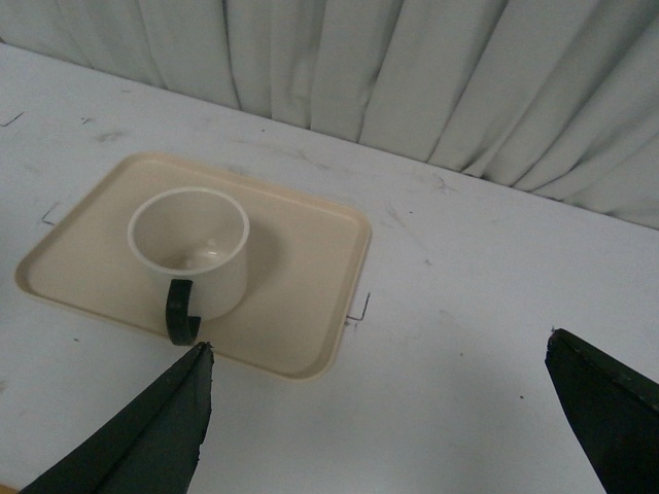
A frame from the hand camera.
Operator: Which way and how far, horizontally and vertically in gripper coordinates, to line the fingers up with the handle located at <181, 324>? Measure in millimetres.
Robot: 117 millimetres left, then 126 millimetres down
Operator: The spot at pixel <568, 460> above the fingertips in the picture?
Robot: no
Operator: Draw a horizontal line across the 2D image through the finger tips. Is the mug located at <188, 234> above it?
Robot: yes
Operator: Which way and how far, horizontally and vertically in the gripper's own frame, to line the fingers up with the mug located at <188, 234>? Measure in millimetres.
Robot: 147 millimetres left, then 116 millimetres down
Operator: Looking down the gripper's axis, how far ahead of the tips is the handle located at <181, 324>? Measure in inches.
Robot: about 6.1 inches
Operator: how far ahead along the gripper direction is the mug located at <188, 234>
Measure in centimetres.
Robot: about 27.9 centimetres
